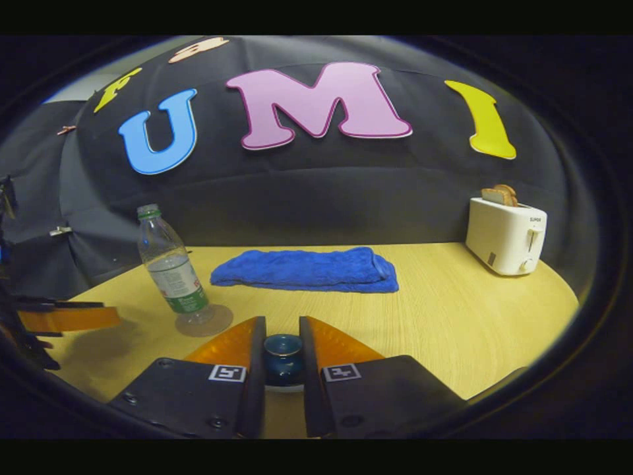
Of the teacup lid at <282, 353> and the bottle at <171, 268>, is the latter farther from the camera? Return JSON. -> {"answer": true}
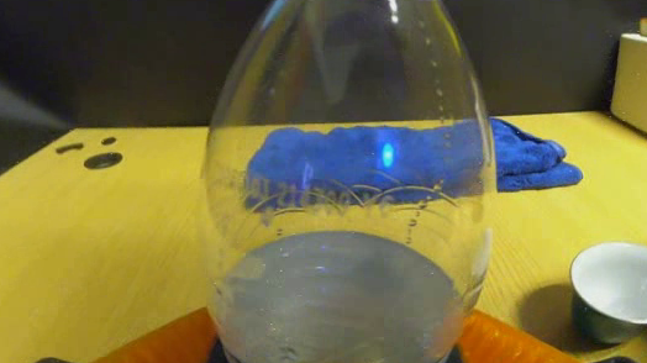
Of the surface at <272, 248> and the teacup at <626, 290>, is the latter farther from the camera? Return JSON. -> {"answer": true}
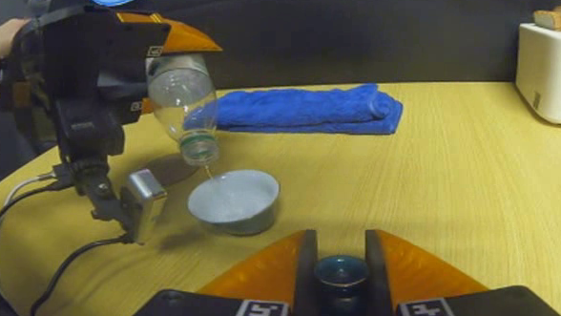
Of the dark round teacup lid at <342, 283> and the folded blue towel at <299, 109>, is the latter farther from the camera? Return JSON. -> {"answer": true}
